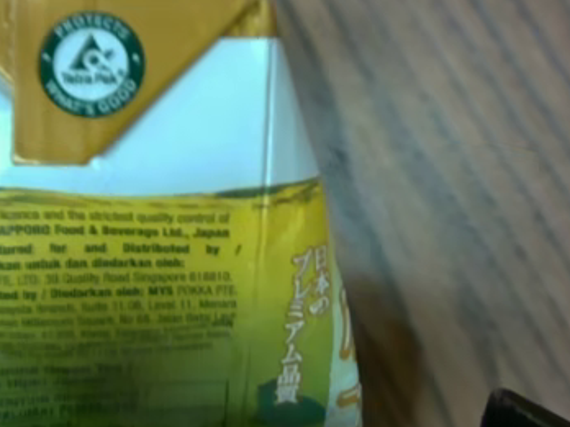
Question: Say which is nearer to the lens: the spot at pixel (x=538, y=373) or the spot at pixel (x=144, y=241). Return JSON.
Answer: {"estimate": "spot at pixel (x=144, y=241)"}

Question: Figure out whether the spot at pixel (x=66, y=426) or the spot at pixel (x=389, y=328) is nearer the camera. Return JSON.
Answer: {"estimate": "spot at pixel (x=66, y=426)"}

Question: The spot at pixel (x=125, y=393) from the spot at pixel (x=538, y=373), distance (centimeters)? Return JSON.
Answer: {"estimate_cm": 9.7}

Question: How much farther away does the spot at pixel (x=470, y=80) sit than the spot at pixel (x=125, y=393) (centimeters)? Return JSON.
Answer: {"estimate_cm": 4.7}

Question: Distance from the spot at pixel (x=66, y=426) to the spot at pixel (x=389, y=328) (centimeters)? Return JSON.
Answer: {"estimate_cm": 7.2}

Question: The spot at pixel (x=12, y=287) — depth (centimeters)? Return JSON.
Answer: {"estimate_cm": 6.2}

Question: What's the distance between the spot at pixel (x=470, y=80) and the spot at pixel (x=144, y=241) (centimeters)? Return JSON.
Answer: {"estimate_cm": 8.0}

